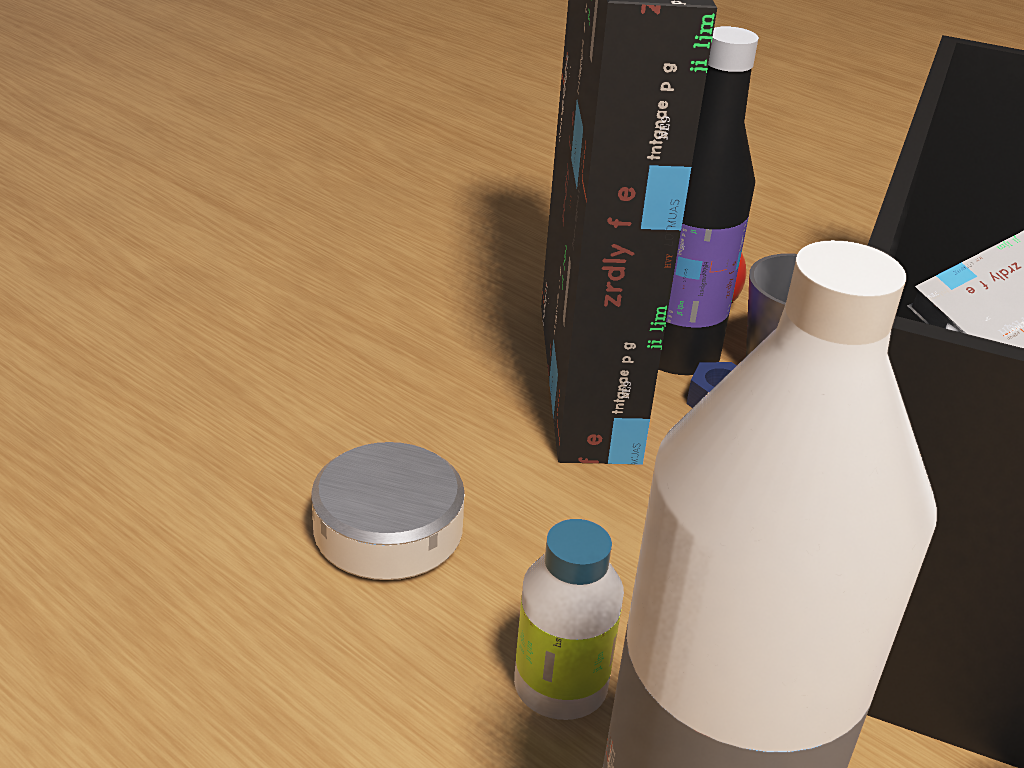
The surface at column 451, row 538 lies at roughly 65.4 centimetres from the camera.
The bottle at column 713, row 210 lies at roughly 74.9 centimetres from the camera.
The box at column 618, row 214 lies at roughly 63.7 centimetres from the camera.
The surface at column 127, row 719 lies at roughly 56.5 centimetres from the camera.
